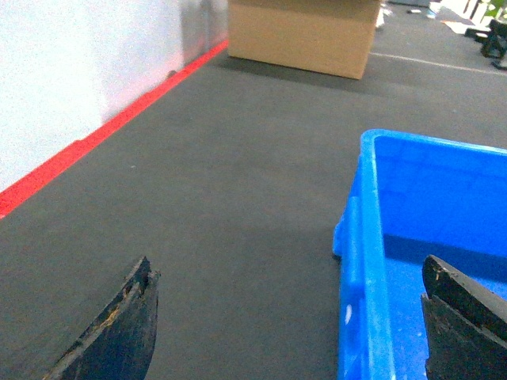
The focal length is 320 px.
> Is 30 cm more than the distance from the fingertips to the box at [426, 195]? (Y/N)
N
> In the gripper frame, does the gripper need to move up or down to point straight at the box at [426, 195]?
down
